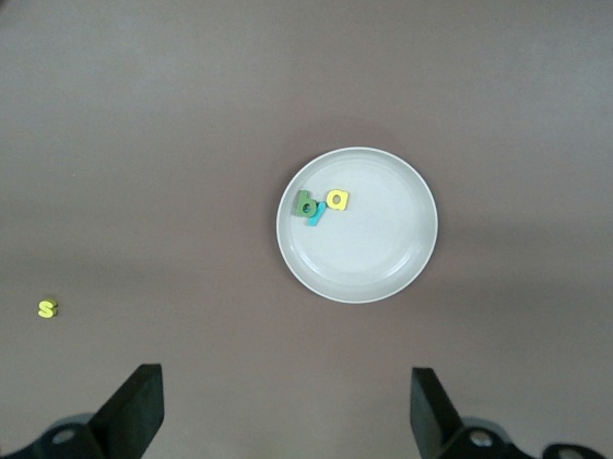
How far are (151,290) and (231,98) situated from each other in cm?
27.7

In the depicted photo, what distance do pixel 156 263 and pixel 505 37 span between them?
1.697ft

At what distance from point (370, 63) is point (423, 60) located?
0.062 m

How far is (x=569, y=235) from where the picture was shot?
1.737 ft

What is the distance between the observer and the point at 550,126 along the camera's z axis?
0.499 meters

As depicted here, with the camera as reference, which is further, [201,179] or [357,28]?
[201,179]

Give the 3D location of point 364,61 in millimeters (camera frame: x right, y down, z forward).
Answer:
(69, -199, 495)

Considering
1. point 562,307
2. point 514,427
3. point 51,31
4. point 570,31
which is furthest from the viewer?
point 514,427

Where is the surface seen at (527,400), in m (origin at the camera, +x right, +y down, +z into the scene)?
(0.312, 0.242, 0.588)

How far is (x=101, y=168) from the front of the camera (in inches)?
21.41

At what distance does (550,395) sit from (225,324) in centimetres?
46.5

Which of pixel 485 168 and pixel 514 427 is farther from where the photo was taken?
pixel 514 427

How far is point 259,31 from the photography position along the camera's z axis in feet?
1.618

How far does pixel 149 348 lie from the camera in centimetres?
60.3

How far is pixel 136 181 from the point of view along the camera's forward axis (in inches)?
21.47

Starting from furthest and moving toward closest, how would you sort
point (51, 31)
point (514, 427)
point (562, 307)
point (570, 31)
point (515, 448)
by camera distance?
point (514, 427) → point (562, 307) → point (51, 31) → point (570, 31) → point (515, 448)

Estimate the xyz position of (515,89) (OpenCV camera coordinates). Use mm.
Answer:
(249, -168, 492)

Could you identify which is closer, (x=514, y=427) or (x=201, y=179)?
(x=201, y=179)

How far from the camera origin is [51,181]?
1.810 feet

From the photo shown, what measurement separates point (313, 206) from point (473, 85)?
0.240 metres

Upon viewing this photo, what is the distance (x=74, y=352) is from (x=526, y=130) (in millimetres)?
676

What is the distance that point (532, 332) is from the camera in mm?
563

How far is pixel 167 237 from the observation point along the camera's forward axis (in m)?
0.562
